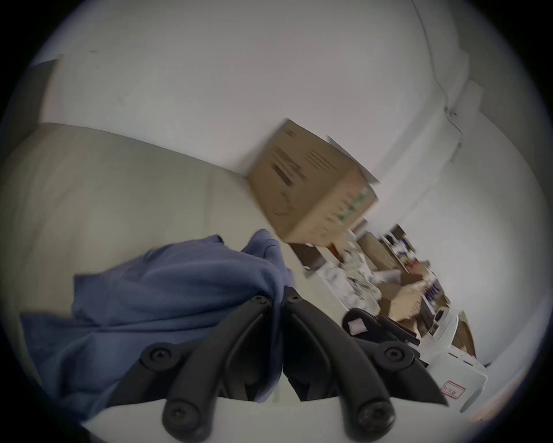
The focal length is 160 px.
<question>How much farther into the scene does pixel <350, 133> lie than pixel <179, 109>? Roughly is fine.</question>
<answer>approximately 603 millimetres</answer>
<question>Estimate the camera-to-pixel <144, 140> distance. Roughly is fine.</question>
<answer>approximately 602 millimetres</answer>
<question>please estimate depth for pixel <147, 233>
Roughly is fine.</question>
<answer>approximately 357 millimetres</answer>
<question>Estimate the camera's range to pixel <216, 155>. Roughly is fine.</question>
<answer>approximately 911 millimetres</answer>
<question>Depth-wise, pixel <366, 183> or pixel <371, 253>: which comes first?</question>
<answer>pixel <366, 183></answer>
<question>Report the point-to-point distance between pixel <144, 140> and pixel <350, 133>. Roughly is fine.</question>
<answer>approximately 1510 millimetres</answer>
